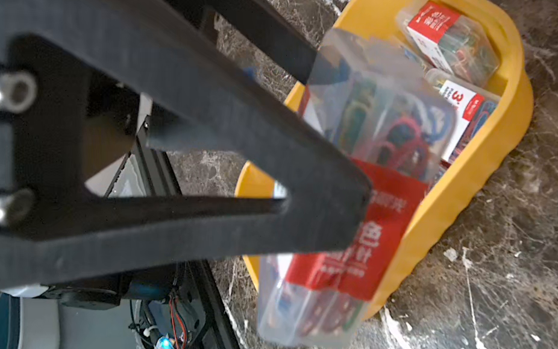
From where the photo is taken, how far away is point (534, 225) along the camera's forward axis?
0.769 feet

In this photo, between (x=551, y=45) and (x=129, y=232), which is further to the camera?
(x=551, y=45)

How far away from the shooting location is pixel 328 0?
1.446 feet

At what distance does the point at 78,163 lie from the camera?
89mm

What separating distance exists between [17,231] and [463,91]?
0.256 meters

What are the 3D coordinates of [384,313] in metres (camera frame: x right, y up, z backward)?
(0.082, -0.098, -0.304)

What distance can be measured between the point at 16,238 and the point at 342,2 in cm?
40.5

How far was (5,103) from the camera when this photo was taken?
0.070 m

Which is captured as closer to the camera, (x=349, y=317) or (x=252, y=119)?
(x=252, y=119)

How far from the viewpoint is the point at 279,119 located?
0.240ft

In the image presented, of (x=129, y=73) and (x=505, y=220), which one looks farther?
(x=505, y=220)

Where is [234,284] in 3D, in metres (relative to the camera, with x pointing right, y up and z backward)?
(-0.044, -0.110, -0.453)

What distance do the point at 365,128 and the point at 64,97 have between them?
0.057 m

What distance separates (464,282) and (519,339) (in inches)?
1.73

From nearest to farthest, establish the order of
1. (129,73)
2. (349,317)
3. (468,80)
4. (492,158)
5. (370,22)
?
(129,73), (349,317), (492,158), (468,80), (370,22)

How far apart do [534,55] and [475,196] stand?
3.90 inches

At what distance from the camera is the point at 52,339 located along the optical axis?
0.764 metres

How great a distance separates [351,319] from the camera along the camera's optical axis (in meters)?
0.099

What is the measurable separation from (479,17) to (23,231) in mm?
252

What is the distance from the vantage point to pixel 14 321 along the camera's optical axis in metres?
0.748

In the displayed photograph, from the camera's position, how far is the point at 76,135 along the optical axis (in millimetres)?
86

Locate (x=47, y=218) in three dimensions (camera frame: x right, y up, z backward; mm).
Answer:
(-44, -8, -85)

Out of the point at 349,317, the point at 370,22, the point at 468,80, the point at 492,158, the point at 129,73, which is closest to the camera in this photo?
the point at 129,73
